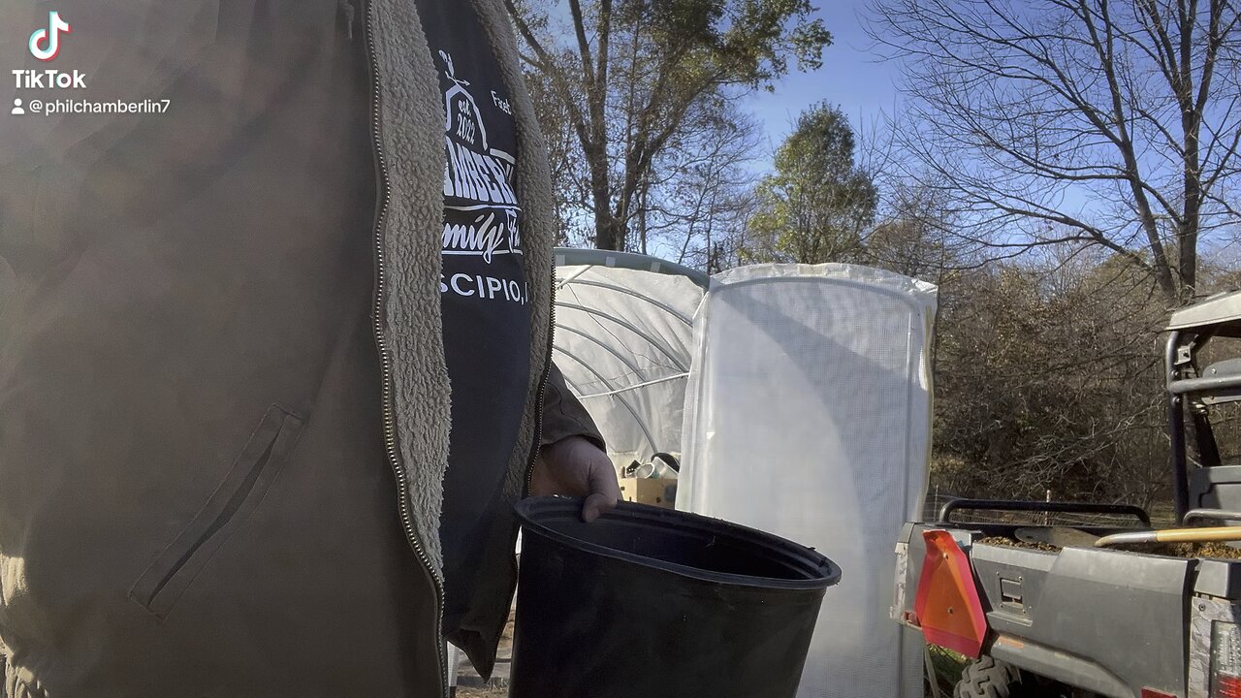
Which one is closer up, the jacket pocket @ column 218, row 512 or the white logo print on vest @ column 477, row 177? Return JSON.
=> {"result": "jacket pocket"}
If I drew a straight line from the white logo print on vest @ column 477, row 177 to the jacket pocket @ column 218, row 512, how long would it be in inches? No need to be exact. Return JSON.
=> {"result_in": 14}
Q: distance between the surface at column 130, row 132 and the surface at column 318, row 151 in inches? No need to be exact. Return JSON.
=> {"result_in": 5}
